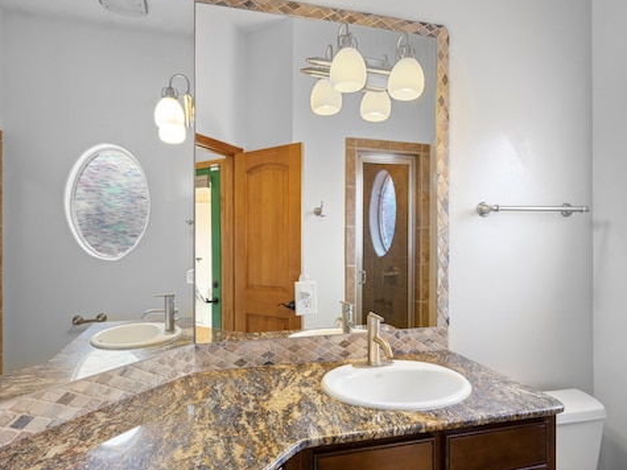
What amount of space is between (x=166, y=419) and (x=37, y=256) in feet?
1.84

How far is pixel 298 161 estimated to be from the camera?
1.62m

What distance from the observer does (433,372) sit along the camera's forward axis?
145cm

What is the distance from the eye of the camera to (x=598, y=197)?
201 centimetres

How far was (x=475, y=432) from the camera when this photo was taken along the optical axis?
113 centimetres

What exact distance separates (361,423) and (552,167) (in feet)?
5.29

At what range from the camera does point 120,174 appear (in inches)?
49.7

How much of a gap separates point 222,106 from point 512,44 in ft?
4.55

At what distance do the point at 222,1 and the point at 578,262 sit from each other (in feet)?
6.52

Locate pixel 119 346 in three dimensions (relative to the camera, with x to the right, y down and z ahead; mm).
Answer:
(-610, 352, 1256)

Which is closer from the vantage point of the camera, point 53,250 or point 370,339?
point 53,250

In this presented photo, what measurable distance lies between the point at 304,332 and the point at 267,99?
93cm

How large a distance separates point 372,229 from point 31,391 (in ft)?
4.12

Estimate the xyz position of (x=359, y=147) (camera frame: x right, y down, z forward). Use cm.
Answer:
(19, -36, 168)

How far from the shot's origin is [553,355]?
197cm

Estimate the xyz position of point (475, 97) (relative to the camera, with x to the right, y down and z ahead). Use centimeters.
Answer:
(73, -62, 187)

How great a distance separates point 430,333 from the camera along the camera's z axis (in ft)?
5.81

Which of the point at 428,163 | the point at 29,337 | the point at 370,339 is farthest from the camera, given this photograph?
the point at 428,163

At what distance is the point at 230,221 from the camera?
1560mm

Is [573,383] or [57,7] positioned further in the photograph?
[573,383]

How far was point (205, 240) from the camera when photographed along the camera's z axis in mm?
1525

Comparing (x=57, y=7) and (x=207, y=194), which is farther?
(x=207, y=194)

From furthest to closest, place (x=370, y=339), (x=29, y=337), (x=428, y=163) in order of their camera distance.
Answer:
(x=428, y=163) → (x=370, y=339) → (x=29, y=337)
